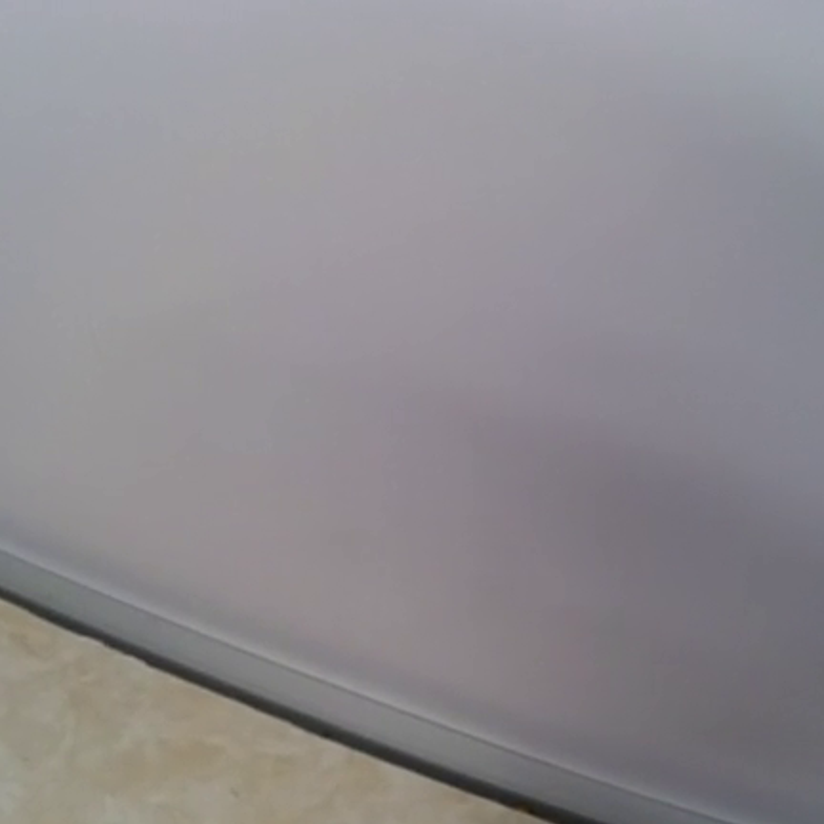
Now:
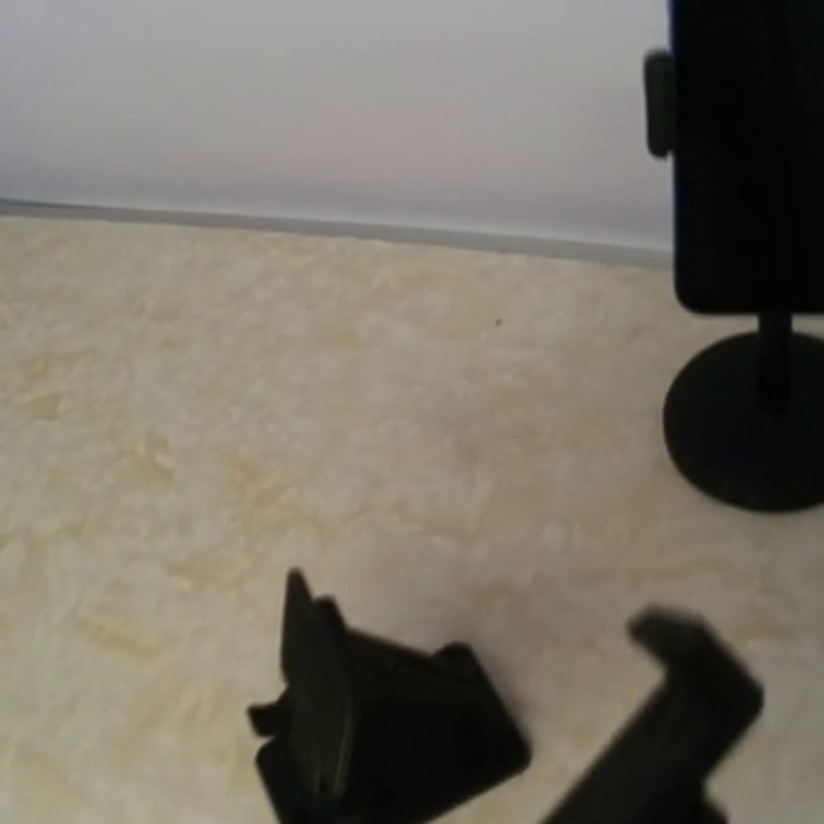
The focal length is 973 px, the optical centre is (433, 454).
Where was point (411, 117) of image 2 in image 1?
[215, 525]
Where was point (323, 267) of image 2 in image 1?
[53, 690]
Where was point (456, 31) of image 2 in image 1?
[313, 459]
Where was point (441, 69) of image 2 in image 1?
[276, 493]
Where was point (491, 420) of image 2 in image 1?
out of view
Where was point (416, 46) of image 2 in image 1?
[245, 455]
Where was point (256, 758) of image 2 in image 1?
out of view
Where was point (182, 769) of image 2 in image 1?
out of view
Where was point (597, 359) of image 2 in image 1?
out of view
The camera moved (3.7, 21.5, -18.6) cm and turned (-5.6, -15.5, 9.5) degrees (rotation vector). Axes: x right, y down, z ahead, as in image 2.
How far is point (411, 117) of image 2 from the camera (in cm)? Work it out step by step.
Same point in image 1: (215, 525)
Lens distortion: too large to triangulate
Depth by eye ≈ 61.4 cm
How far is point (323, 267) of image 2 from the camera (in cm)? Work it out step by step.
Same point in image 1: (53, 690)
Lens distortion: too large to triangulate
Depth by eye ≈ 66.5 cm
